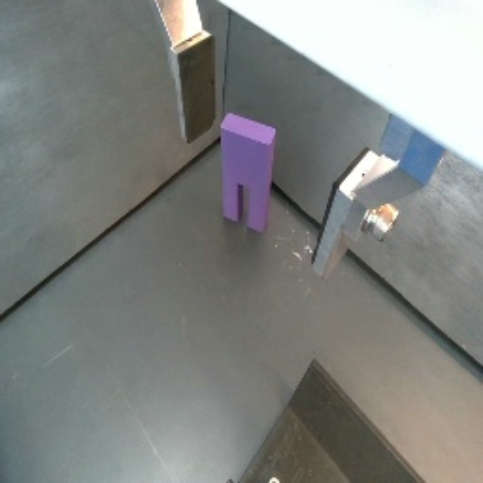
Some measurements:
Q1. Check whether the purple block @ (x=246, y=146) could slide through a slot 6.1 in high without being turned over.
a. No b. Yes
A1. b

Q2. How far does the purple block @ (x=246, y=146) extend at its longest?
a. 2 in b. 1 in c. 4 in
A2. c

